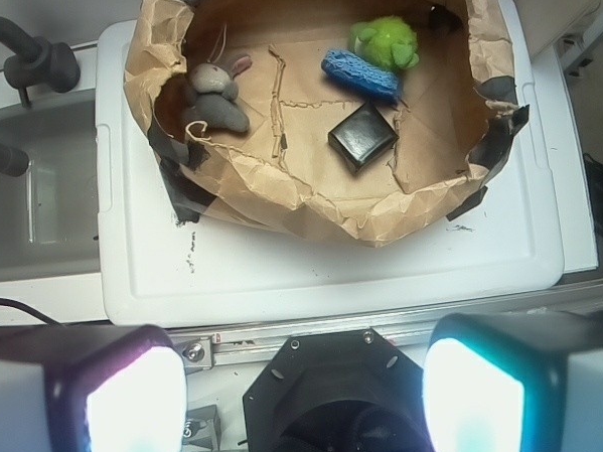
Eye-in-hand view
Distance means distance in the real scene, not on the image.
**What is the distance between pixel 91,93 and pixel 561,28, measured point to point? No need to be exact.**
It comes to 17 inches.

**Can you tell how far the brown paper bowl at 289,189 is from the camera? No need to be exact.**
Around 7 inches.

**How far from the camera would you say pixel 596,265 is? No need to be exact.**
Close to 11 inches.

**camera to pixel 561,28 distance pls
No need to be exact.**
About 10 inches from the camera.

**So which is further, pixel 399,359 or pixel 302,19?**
Pixel 302,19, it's more distant.

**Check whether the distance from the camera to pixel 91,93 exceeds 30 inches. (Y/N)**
N

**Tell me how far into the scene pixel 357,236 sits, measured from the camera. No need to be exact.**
Around 7 inches.

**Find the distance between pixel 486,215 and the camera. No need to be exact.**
Depth: 11 inches.

